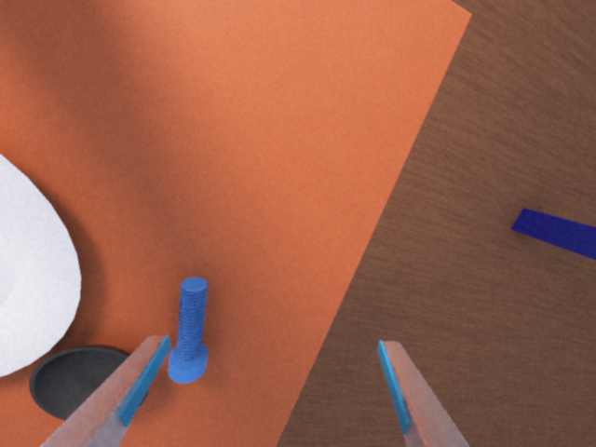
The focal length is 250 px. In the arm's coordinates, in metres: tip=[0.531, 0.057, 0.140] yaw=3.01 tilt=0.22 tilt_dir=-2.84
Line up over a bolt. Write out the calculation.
Bolt: pixel (190, 333)
Where the gripper would land: (260, 232)
Offset right in the picture ≈ -0.060 m
Offset up in the picture ≈ -0.074 m
Picture right, in the arm's axes = (cos(yaw), sin(yaw)) = (cos(3.01), sin(3.01)) = (-0.991, 0.131)
Picture up, in the arm's axes = (-sin(yaw), cos(yaw)) = (-0.131, -0.991)
Move = offset right × picture right + offset up × picture up = -0.060 × (-0.991, 0.131) + (-0.074) × (-0.131, -0.991) = (0.069, 0.065) m
Target = tip + move = (0.531, 0.057) + (0.069, 0.065) = (0.600, 0.122) m
Distance to move = √(0.069² + 0.065²) = 0.095 m
Lined up before the move (within 0.02 m)? 0.095 ≥ 0.02, so no
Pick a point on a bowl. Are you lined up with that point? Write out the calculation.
Bowl: pixel (74, 377)
Where the gripper would land: (260, 232)
Offset right in the picture ≈ -0.165 m
Offset up in the picture ≈ -0.124 m
Picture right, in the arm's axes = (cos(yaw), sin(yaw)) = (cos(3.01), sin(3.01)) = (-0.991, 0.131)
Picture up, in the arm's axes = (-sin(yaw), cos(yaw)) = (-0.131, -0.991)
Move = offset right × picture right + offset up × picture up = -0.165 × (-0.991, 0.131) + (-0.124) × (-0.131, -0.991) = (0.180, 0.101) m
Target = tip + move = (0.531, 0.057) + (0.180, 0.101) = (0.711, 0.158) m
Distance to move = √(0.180² + 0.101²) = 0.206 m
Lined up (within 0.02 m)? 0.206 ≥ 0.02, so no
